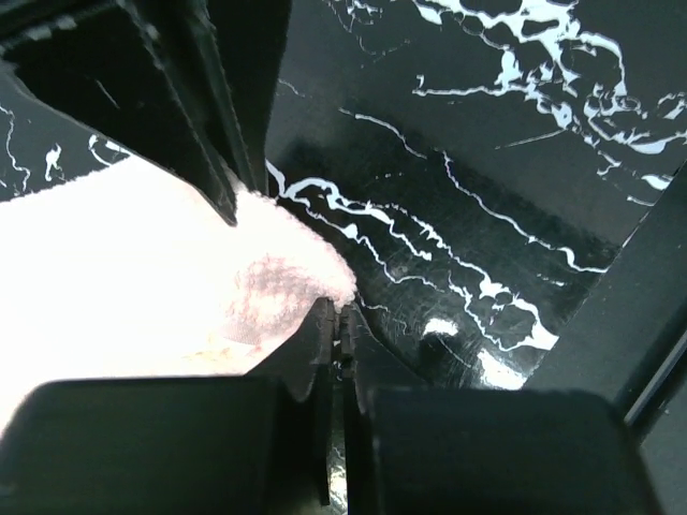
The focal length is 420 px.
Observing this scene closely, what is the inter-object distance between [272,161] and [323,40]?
0.251ft

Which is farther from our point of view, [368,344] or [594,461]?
[368,344]

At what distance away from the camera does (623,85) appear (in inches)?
7.53

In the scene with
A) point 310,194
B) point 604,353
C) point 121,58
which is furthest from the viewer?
point 310,194

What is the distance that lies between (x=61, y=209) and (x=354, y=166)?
162 millimetres

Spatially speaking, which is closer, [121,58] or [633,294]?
[121,58]

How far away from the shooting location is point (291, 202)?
0.215 meters

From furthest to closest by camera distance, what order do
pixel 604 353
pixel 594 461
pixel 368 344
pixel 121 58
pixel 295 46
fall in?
pixel 295 46, pixel 604 353, pixel 368 344, pixel 121 58, pixel 594 461

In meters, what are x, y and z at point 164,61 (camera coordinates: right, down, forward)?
(-0.033, -0.037, 0.076)

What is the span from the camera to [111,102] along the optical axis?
75mm

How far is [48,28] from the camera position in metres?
0.061

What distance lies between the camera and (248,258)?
0.183m

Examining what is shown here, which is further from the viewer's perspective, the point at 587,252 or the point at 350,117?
the point at 350,117

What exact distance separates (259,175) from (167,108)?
0.126 feet

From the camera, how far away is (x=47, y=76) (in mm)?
65

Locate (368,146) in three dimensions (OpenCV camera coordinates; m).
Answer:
(0.012, -0.058, 0.212)

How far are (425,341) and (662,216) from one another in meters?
0.115

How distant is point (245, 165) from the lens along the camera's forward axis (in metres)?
0.114

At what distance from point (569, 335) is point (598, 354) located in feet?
0.045

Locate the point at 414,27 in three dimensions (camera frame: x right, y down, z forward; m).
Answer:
(0.037, -0.125, 0.222)

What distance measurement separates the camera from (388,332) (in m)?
0.190

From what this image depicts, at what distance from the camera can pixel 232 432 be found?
1.34 inches

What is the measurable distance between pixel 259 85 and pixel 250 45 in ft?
0.034
